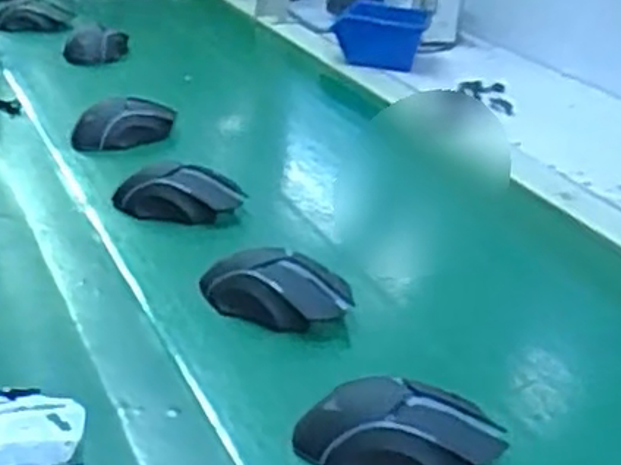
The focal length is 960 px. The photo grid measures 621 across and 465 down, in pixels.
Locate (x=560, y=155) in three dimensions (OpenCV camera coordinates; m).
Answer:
(0.261, -0.080, 1.032)

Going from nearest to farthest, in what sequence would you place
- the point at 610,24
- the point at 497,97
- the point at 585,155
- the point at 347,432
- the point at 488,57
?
the point at 347,432
the point at 585,155
the point at 497,97
the point at 488,57
the point at 610,24

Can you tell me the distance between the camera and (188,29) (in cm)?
141.8

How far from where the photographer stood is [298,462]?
55.1cm

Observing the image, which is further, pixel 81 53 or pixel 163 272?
pixel 81 53

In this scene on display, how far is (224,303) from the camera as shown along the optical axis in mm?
690

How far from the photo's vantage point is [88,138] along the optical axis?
95.2cm

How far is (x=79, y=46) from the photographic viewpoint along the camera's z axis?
49.26 inches

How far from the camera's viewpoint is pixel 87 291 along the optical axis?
0.705m

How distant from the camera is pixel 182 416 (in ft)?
1.874

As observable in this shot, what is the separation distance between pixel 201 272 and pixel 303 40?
2.366 ft

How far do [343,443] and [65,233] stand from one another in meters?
0.365

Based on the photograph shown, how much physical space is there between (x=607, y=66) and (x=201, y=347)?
1099 millimetres

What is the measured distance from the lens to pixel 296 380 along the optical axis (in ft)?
2.026

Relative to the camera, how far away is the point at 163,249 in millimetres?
781

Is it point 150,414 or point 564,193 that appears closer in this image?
point 150,414

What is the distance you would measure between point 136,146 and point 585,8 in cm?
83.3

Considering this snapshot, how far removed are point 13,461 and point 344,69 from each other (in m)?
0.865

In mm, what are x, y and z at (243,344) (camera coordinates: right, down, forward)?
(-47, 78, 662)

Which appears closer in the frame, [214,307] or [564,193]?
[214,307]

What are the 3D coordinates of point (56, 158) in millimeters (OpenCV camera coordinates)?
(-252, -73, 938)

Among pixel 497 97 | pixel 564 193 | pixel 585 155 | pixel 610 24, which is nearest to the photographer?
pixel 564 193

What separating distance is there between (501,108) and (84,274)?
0.604m
